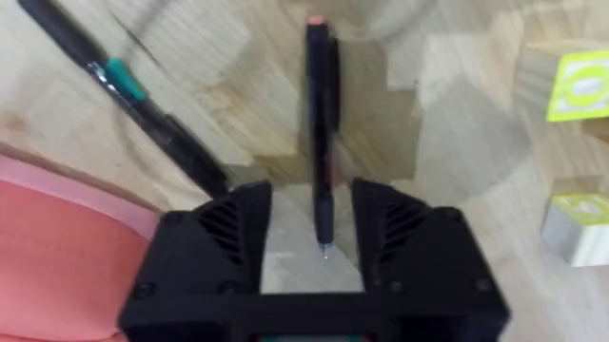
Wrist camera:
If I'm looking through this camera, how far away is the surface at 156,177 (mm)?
Maybe 202 mm.
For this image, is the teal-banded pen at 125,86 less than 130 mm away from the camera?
no
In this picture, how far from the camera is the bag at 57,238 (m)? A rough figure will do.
It's about 0.16 m away.
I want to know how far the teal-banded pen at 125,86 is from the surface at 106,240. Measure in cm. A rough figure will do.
Around 8 cm, point to point.
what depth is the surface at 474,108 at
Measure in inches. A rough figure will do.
Roughly 7 in from the viewpoint.
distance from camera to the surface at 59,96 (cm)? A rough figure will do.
Roughly 18 cm.
